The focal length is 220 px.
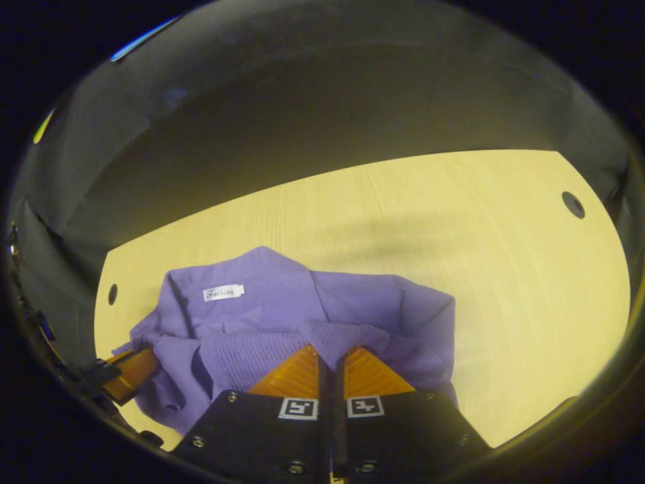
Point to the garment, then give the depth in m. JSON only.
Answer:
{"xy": [302, 316], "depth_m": 0.180}

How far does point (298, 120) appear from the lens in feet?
0.72

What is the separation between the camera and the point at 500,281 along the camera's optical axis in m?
0.16

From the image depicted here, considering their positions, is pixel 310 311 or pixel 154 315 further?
pixel 154 315

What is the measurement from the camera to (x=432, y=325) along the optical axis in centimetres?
14.1

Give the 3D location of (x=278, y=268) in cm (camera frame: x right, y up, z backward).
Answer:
(-4.3, -2.9, -20.3)

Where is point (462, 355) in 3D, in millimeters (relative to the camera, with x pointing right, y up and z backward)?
(121, -112, -133)

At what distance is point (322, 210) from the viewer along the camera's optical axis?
271 millimetres

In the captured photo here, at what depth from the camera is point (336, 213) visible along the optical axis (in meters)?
0.26

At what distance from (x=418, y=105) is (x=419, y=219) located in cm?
16.9

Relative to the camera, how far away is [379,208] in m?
0.25

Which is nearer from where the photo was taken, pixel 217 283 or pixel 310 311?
pixel 310 311

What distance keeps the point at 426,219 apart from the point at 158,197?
0.42 metres

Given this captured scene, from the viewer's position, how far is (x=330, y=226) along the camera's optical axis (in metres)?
0.25

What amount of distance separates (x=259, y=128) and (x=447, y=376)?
337 millimetres

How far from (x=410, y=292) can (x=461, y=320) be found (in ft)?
0.20

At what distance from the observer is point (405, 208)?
241 mm

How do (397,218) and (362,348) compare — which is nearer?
(362,348)
